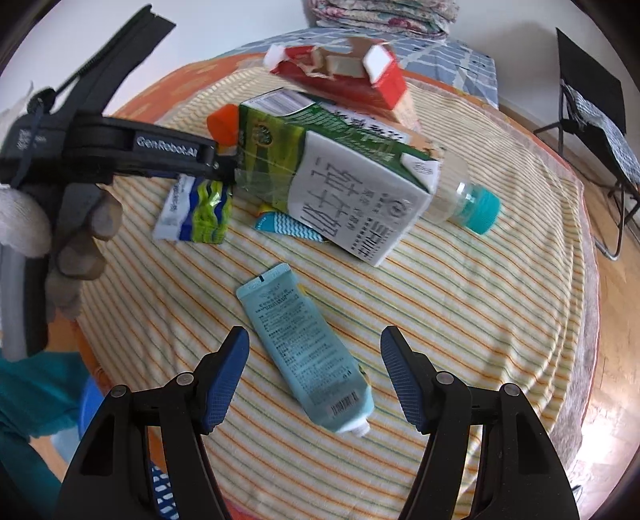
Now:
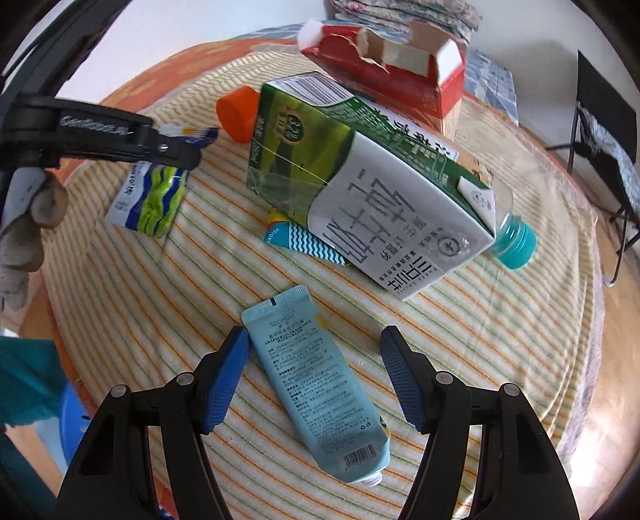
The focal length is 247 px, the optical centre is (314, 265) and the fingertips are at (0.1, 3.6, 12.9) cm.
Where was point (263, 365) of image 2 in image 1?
[255, 329]
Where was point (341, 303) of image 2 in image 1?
[321, 274]
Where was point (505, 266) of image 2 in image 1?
[475, 233]
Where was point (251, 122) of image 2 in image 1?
[236, 133]
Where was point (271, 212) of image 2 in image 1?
[260, 205]
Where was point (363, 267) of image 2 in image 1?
[336, 240]
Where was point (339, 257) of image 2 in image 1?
[317, 235]
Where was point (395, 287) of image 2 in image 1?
[365, 254]
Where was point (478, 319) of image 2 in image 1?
[453, 282]
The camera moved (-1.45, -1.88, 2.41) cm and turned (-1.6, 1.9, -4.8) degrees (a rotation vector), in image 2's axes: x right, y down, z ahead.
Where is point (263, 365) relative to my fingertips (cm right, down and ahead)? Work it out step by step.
Match in image 1: (255, 329)
Lens distortion: too large to triangulate
Depth ≈ 11.0 cm
Right of the camera ≈ -2.5 cm
Down from the camera ≈ 4.8 cm
From the fingertips = (right, down, depth) − fingertips = (-2.5, 4.8, 11.0) − (0.1, 3.6, 12.9) = (-2.6, 1.2, -1.9) cm
Would the fingertips close on that exact spot? maybe
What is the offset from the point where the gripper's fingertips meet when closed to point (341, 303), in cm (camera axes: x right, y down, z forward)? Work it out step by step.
Match in image 1: (321, 274)
Lens distortion: small
With the camera's turn undone = (321, 274) rotated by (1.6, -1.9, 4.8) degrees = (312, 267)
Disparity in y = 267 − 303 = -36 px
Pixels from centre = 267 − 265 = 2 px
Depth = (focal length × move down − pixels from centre × move ahead) / disparity = (247 × (-1.88) − 2 × 2.41) / (-36) = (-464.36 − 4.82) / (-36) = -469.18 / (-36) = 13.0 cm
Right of the camera = (x − centre x) × depth / focal length = (341 − 314) × 13.0 / 247 = 1.4 cm
Down from the camera = (y − centre y) × depth / focal length = (303 − 265) × 13.0 / 247 = 2.0 cm
From the fingertips = (right, down, depth) − fingertips = (1.4, 2.0, 13.0) − (0.1, 3.6, 12.9) = (1.3, -1.6, 0.1) cm
Would the fingertips close on that exact spot? maybe
